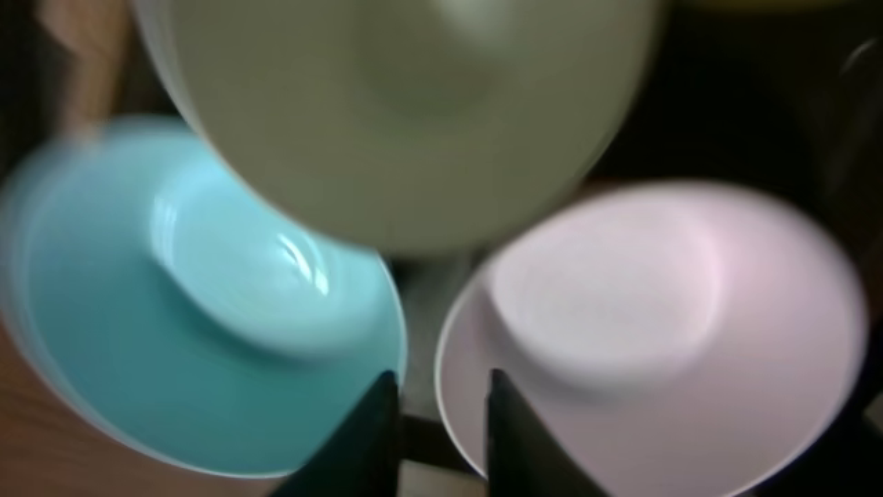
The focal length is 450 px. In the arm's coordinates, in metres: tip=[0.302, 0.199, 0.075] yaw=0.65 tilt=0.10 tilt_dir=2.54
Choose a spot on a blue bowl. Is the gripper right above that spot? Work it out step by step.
Blue bowl: at (231, 409)
Going straight down, the gripper lands at: (445, 264)
Gap right in the picture ≈ -0.083 m
Gap up in the picture ≈ -0.053 m
Picture right, in the arm's axes = (cos(yaw), sin(yaw)) = (cos(0.65), sin(0.65)) = (0.796, 0.605)
Picture up, in the arm's axes = (-sin(yaw), cos(yaw)) = (-0.605, 0.796)
Move = gap right × picture right + gap up × picture up = -0.083 × (0.796, 0.605) + (-0.053) × (-0.605, 0.796) = (-0.034, -0.092) m
Goal = tip + move = (0.302, 0.199) + (-0.034, -0.092) = (0.268, 0.107) m
Length of the move = √((-0.034)² + (-0.092)²) = 0.098 m
Lined up (within 0.02 m)? 0.098 ≥ 0.02, so no
